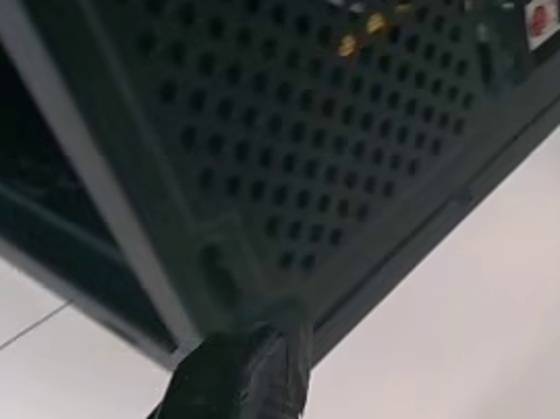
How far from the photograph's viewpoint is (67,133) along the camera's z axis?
0.163 metres

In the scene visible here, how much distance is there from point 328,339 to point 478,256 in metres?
0.051

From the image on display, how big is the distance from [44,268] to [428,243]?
0.124 meters

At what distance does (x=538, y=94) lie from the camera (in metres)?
0.251

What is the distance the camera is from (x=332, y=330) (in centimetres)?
21.9

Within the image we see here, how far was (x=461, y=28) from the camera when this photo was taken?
217 mm

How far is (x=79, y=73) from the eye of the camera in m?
0.152

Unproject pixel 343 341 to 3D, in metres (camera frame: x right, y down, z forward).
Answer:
(0.017, 0.036, 0.223)

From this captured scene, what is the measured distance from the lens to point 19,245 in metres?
0.289

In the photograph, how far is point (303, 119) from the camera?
0.189m

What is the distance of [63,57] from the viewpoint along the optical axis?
0.149 metres

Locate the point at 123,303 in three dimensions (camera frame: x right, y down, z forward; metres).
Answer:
(-0.044, 0.028, 0.245)

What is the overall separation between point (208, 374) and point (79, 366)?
0.596 ft

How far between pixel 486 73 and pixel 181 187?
10.3 centimetres

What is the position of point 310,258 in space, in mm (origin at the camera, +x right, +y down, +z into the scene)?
(8, 12, 205)

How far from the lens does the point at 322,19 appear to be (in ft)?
0.607
